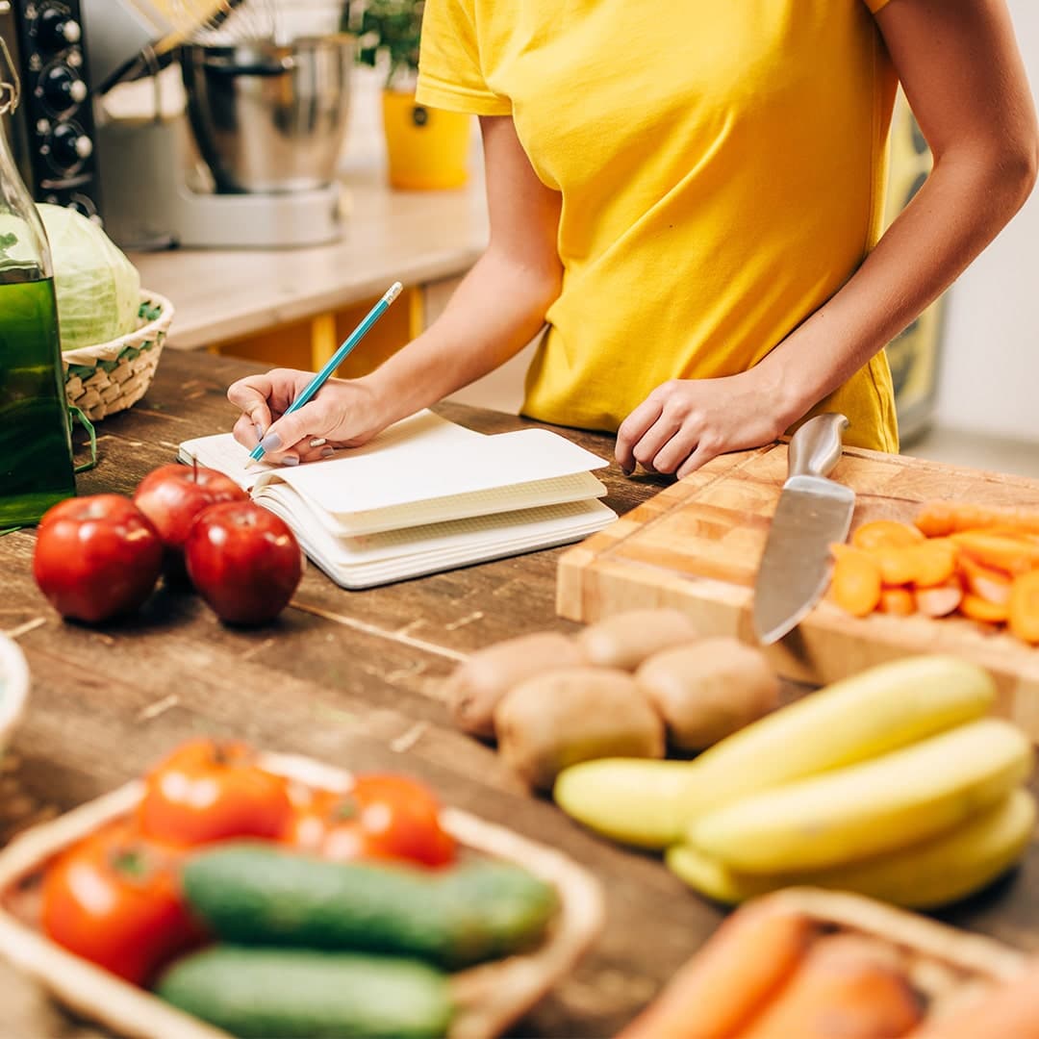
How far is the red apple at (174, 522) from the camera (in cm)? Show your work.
Opposite edges: (234, 481), (163, 572)
Actual size ≈ 9.3 cm
Size in the image = √((234 − 163)² + (572 − 481)²) = 115 px
Focal length ≈ 1220 px
Distance = focal length × actual size / size in the image = 1220 × 9.3 / 115 = 98.7 cm
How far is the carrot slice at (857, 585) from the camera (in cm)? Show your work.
Opposite edges: (854, 548), (854, 617)
Actual size ≈ 4.8 cm
Size in the image = 617 − 548 = 69 px
Distance = focal length × actual size / size in the image = 1220 × 4.8 / 69 = 84.9 cm
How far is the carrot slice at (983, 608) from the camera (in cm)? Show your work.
Opposite edges: (959, 605), (1008, 616)
Actual size ≈ 3.4 cm
Size in the image = √((1008 − 959)² + (616 − 605)²) = 50 px
Distance = focal length × actual size / size in the image = 1220 × 3.4 / 50 = 83.0 cm
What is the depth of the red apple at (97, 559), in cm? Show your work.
Opposite edges: (32, 559), (163, 559)
Actual size ≈ 9.7 cm
Size in the image = 163 − 32 = 131 px
Distance = focal length × actual size / size in the image = 1220 × 9.7 / 131 = 90.3 cm
